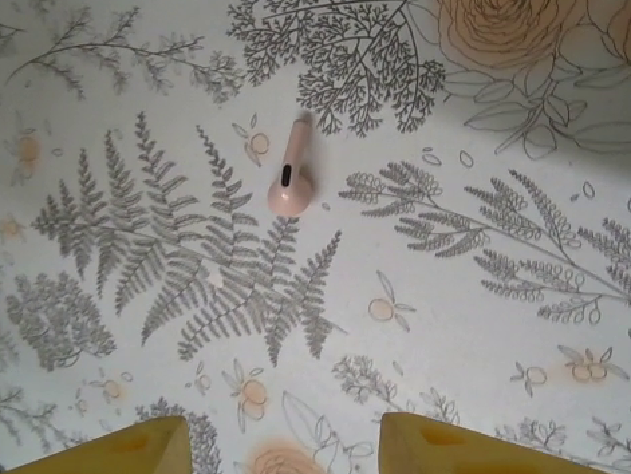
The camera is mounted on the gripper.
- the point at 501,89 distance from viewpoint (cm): 16
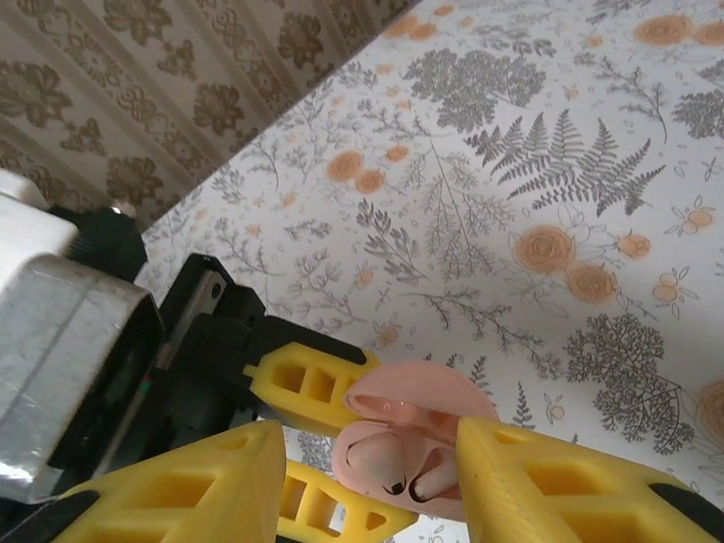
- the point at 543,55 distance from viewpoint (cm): 42
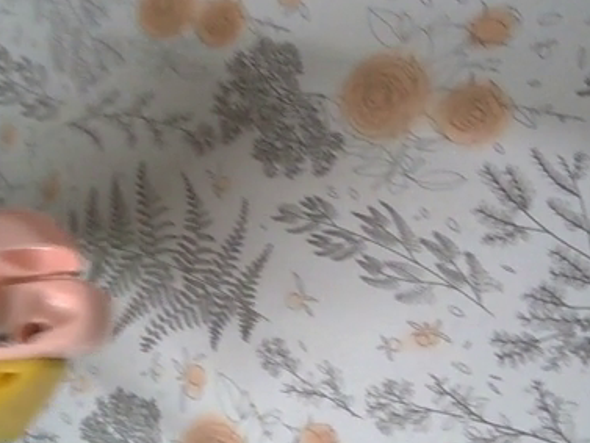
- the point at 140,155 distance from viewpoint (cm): 35
